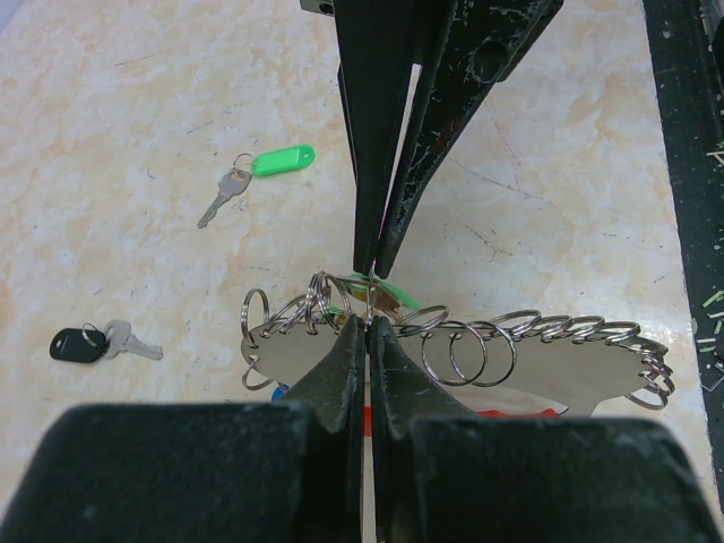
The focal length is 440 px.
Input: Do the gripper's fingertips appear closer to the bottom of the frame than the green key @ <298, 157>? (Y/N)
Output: Y.
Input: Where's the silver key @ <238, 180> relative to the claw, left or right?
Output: Left for the silver key @ <238, 180>.
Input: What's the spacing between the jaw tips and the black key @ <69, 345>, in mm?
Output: It's 246 mm.
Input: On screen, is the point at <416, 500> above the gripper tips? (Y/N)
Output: N.
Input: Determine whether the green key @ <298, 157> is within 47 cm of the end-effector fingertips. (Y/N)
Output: Y
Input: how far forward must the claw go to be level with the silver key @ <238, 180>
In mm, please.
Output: The silver key @ <238, 180> is 178 mm ahead.
